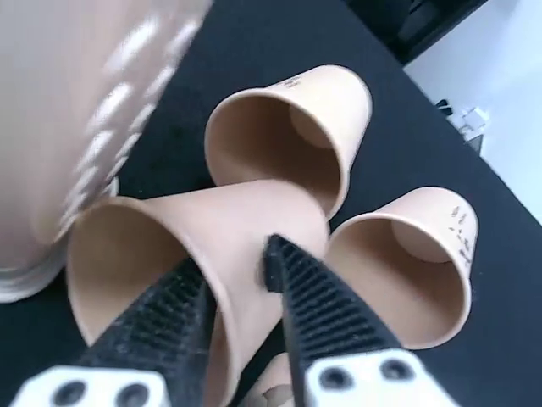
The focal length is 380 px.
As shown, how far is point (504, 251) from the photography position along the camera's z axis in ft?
1.093

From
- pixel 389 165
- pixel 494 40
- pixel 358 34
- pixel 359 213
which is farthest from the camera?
pixel 494 40

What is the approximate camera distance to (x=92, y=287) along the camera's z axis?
0.150m

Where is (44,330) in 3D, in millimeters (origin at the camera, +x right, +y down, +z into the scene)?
(-83, 50, 145)

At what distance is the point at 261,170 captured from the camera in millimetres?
220

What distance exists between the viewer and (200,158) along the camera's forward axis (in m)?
0.211

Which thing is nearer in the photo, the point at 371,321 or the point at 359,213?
the point at 371,321

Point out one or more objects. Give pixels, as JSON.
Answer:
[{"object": "tan paper cup", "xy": [212, 221]}]

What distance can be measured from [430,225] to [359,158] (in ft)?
0.365

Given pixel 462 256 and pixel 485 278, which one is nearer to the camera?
pixel 462 256

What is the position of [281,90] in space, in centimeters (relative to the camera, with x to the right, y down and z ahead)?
(0.7, -4.7, 16.9)

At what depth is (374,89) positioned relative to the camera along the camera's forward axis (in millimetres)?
331

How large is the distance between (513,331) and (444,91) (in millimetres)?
1303

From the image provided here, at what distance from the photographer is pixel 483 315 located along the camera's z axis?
28.3 cm

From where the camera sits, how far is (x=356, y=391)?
7.2 centimetres

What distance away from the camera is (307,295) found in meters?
0.099

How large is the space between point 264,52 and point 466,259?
0.189 meters

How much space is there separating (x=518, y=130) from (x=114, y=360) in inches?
49.56
